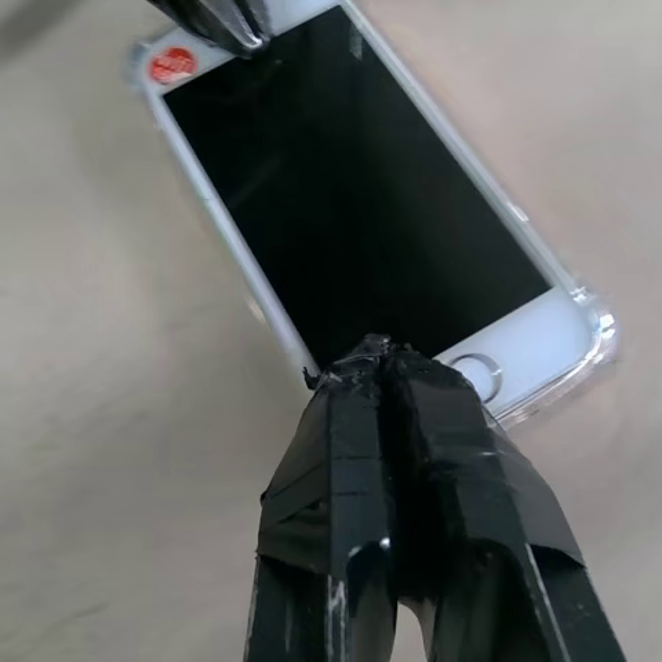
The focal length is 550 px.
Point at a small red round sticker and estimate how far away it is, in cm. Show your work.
Position in the image: (174, 65)
Endpoints: (150, 73), (193, 56)
Size in pixels = √((193 − 150)² + (73 − 56)²) = 46 px
Physical size ≈ 1.1 cm
Depth = focal length × physical size / size in pixels = 550 × 1.1 / 46 = 13.2 cm
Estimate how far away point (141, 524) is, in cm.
10.9
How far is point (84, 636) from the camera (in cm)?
10.5
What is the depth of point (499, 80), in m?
0.122
